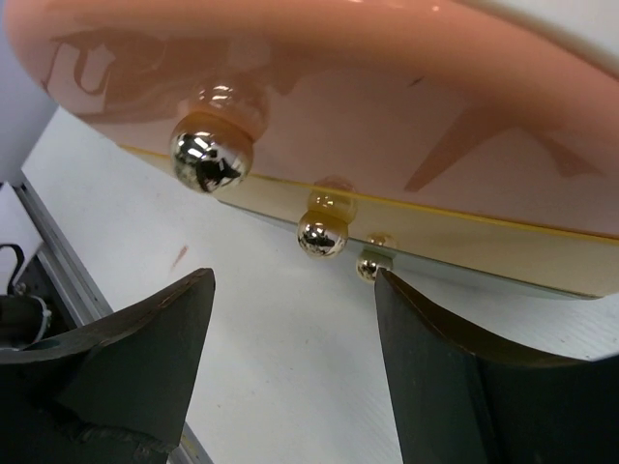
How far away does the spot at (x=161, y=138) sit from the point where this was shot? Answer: 141 mm
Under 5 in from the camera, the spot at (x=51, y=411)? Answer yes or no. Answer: yes
